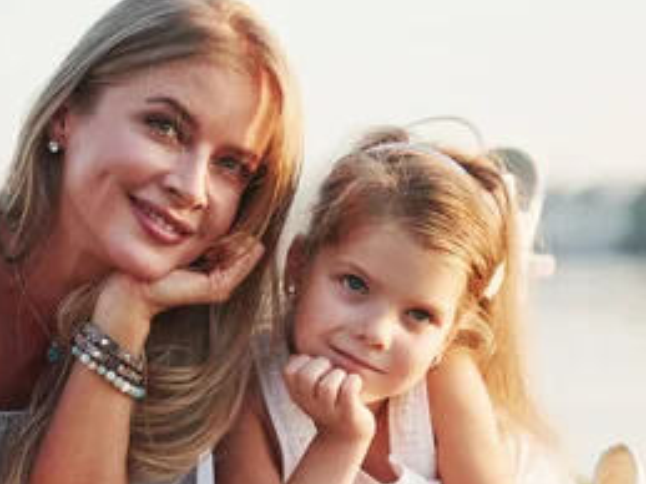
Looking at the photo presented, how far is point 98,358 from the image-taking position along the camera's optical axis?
4.22 meters

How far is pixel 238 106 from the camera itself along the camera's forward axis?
4271 mm

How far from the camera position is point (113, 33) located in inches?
172

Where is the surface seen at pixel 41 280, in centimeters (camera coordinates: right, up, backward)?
(-85, -12, -459)

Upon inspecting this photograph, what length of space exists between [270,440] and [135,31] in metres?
1.32

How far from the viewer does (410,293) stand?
429cm

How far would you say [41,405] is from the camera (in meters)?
4.54

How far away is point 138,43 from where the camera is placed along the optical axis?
4305 mm

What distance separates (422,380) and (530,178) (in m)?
1.77

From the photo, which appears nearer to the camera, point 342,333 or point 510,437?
point 342,333

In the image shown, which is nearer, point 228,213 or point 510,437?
point 228,213

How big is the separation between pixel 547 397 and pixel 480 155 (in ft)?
3.23

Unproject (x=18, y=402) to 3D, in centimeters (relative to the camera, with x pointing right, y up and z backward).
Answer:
(-95, -50, -473)

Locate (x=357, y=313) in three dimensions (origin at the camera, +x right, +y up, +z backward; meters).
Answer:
(0.10, -0.20, -4.26)

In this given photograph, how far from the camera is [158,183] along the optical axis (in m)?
4.22

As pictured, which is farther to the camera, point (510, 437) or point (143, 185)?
point (510, 437)

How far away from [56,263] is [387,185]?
3.34 feet

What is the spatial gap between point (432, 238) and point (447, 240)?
58mm

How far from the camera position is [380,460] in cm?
466

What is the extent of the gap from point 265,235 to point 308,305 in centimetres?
26

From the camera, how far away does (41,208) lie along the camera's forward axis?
177 inches
